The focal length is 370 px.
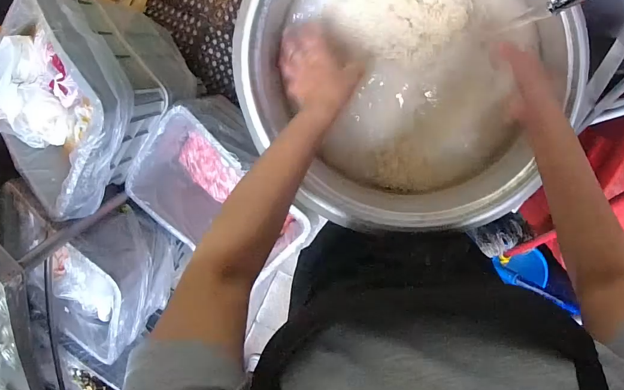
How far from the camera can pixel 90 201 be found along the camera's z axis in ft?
2.53

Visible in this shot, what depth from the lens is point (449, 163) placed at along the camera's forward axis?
0.52 m

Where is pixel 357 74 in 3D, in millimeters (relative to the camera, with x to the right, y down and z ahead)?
(51, -143, 421)

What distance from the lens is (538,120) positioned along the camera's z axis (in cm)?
32.2

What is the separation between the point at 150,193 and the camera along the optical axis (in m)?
1.09

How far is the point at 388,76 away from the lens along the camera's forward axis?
1.582 ft

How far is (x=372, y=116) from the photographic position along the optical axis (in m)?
0.51

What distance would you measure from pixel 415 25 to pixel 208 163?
0.88 meters

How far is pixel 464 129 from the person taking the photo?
50.2cm

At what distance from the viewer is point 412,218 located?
0.45 metres

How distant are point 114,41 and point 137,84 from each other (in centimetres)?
18.5

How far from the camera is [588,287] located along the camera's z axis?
0.27 metres

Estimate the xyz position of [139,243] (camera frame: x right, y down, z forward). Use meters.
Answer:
(-0.493, 0.141, 0.946)

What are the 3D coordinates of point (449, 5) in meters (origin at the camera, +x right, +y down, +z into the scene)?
(0.162, -0.239, 0.393)
